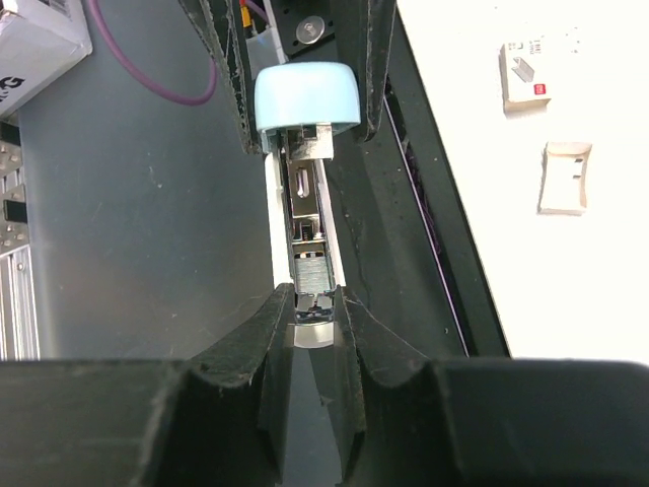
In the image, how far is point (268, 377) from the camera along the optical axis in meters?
0.07

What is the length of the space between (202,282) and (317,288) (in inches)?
11.95

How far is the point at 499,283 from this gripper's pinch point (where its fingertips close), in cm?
21.3

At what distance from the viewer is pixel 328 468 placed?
0.35m

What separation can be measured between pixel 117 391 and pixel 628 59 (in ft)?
1.26

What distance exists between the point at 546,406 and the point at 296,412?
0.36 meters

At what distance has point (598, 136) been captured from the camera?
29.4 cm

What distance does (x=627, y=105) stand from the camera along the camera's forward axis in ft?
0.95

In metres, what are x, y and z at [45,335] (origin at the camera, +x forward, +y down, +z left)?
(0.507, 0.120, 0.357)

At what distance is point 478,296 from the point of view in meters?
0.32

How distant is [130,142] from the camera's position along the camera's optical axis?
486 mm

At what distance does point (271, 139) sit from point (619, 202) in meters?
0.28

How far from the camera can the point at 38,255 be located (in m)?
0.53

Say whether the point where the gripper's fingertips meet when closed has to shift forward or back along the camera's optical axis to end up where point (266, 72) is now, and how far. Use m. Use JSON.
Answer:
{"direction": "back", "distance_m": 0.048}

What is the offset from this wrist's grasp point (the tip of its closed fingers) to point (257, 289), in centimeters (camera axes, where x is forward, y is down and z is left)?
(24.5, 2.8, 6.2)

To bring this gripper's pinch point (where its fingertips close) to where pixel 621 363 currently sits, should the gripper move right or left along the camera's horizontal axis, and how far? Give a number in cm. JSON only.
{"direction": "right", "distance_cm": 2.9}

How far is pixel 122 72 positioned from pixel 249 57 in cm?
19.4

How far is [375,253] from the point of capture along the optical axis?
0.35 m

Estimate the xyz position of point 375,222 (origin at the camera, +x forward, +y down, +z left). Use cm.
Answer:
(35.4, -1.7, -4.7)

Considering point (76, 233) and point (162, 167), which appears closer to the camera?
point (162, 167)

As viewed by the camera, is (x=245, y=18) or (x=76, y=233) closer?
(x=245, y=18)

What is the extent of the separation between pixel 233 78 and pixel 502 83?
291 mm

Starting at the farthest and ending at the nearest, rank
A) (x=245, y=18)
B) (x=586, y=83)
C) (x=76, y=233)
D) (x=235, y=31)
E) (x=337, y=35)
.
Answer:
(x=76, y=233)
(x=245, y=18)
(x=586, y=83)
(x=337, y=35)
(x=235, y=31)

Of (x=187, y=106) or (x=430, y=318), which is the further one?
(x=187, y=106)

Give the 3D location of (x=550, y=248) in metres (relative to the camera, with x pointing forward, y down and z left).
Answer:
(0.299, 0.005, -0.172)

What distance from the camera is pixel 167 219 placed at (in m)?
0.45

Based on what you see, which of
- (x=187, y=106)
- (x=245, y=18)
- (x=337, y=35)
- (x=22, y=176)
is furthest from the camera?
(x=22, y=176)
